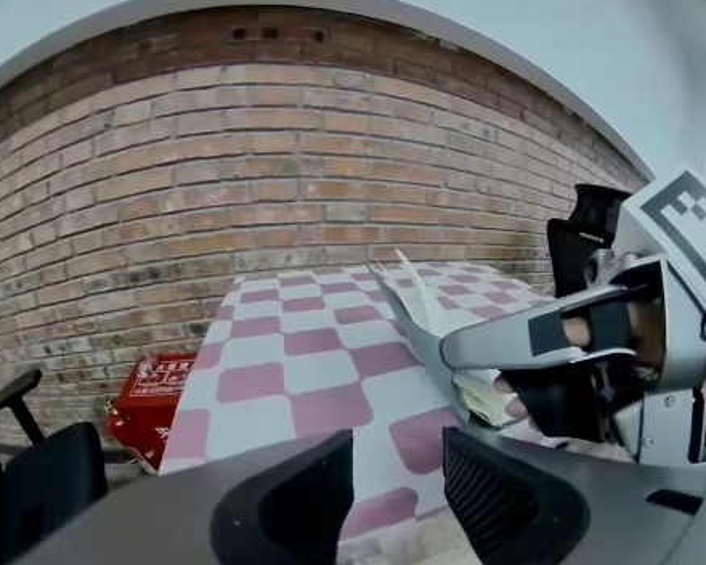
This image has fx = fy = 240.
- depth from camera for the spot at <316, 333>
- 384 mm.
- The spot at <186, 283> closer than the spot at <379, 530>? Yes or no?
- No.
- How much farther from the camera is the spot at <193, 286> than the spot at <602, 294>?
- 549 mm.
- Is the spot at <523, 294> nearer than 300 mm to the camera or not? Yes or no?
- No.
